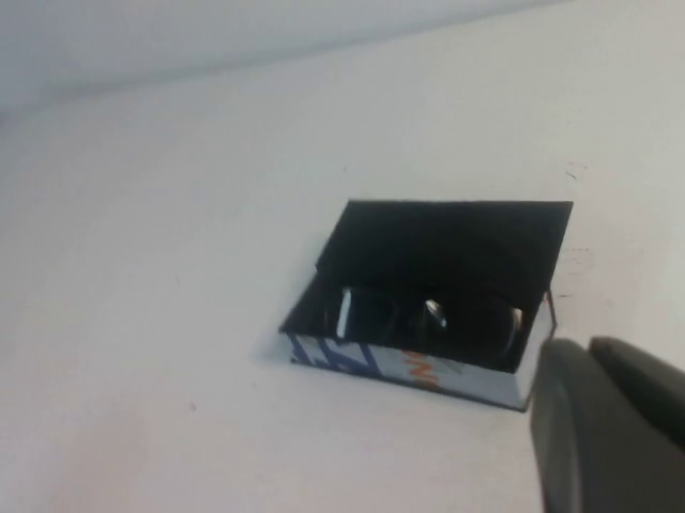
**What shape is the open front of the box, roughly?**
Roughly a four-sided rectangle

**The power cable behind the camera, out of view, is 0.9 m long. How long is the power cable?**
0.9 m

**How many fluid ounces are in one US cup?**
8 fluid ounces

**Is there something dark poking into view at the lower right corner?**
Yes, a dark object comes into view at the lower right corner.

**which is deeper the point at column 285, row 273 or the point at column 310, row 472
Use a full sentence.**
Comparing the point at column 285, row 273 with the point at column 310, row 472, the object at greater depth is the point at column 285, row 273.

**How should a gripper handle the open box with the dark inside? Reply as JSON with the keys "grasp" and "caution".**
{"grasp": "hold it gently by the outer edges", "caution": "keep it level and avoid squeezing, so that nothing inside gets knocked or falls out"}

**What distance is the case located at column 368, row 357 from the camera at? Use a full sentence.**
The distance from the camera to the case located at column 368, row 357 is 412 millimetres.

